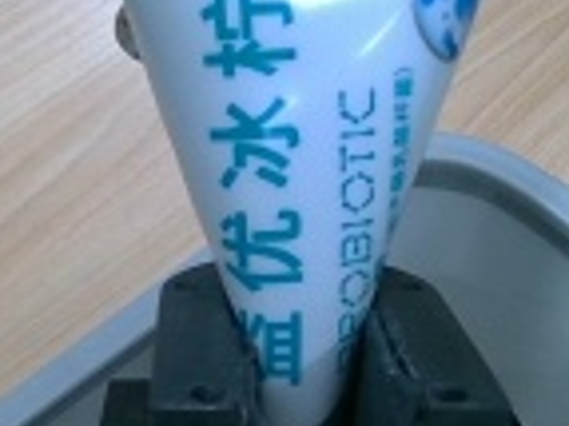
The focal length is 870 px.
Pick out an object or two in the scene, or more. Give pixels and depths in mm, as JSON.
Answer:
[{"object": "white tube", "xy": [296, 49], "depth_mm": 74}]

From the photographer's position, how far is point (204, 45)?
0.243 feet

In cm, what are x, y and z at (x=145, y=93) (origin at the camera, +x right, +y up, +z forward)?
(-5.0, 4.2, 30.6)

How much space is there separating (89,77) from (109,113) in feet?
0.065

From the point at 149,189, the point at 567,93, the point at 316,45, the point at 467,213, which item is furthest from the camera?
the point at 567,93

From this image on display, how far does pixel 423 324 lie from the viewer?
0.091 m

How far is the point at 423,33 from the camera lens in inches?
3.00

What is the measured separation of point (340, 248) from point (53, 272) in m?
0.194

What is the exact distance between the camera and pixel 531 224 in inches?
5.50

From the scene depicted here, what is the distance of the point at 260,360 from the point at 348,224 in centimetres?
1.7

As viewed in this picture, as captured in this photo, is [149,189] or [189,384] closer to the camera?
[189,384]

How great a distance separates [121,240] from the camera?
10.57 inches

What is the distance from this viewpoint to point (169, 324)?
0.090 metres

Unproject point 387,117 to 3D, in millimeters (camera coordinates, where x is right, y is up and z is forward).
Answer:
(9, 8, 79)

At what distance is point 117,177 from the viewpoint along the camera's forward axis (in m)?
0.284

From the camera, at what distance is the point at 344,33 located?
0.074m

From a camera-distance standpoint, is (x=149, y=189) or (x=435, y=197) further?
(x=149, y=189)

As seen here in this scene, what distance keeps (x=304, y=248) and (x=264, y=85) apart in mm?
16
